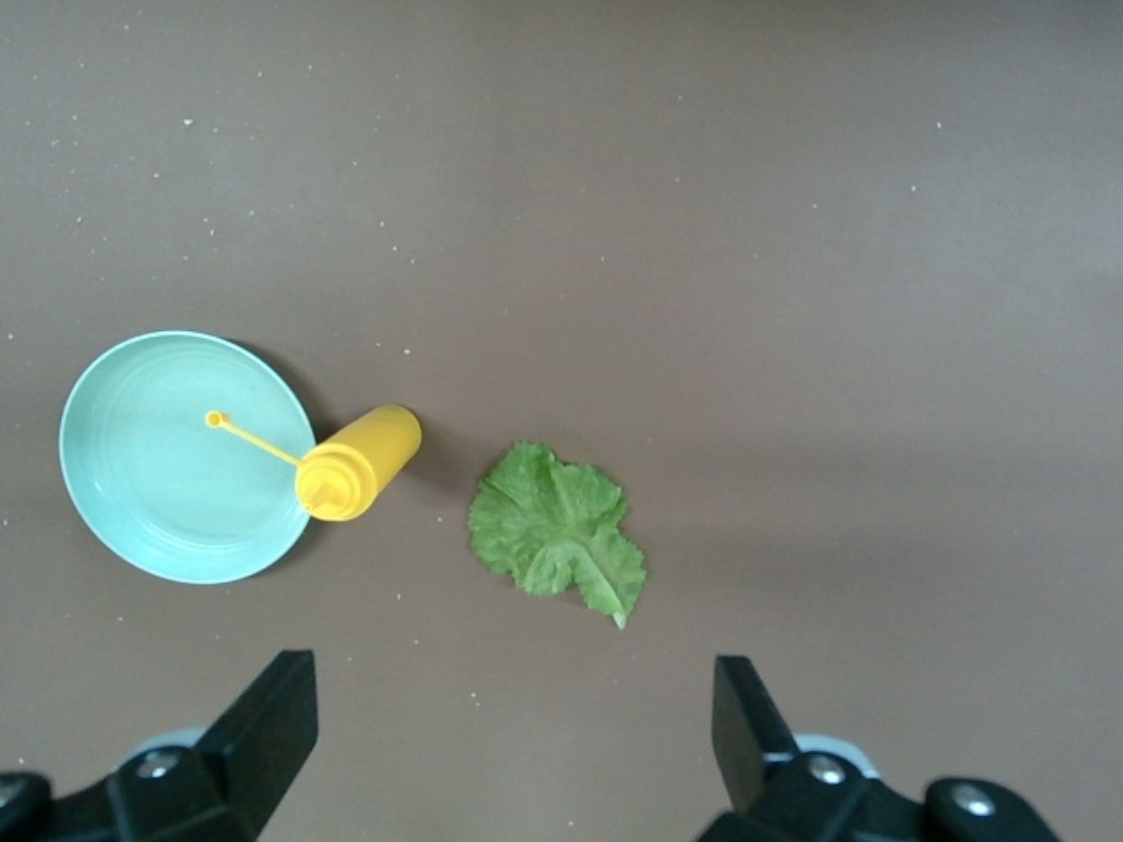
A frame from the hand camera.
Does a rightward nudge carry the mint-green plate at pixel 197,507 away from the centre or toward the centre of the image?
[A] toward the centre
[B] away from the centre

A

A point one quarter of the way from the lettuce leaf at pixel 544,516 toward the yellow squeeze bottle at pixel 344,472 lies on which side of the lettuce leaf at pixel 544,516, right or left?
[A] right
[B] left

B

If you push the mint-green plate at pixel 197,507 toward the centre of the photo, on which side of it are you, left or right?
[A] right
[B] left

B

